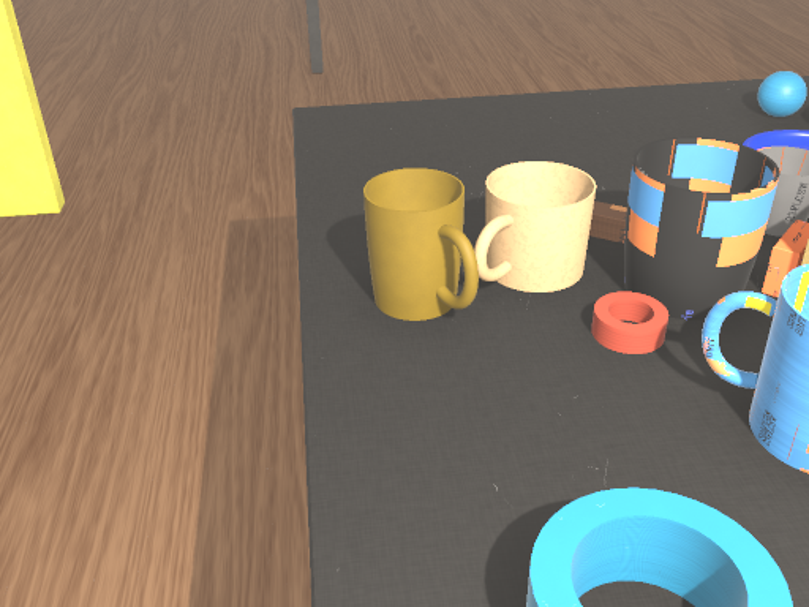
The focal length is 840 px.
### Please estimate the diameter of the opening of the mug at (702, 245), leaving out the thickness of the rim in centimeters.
9.5cm

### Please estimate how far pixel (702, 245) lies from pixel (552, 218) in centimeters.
10.7cm

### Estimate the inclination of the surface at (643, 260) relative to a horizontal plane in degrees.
86°

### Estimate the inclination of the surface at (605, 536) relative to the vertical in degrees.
0°

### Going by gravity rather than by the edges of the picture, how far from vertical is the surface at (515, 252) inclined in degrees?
2°

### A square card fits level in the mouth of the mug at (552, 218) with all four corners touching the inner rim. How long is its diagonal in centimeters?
8.1cm

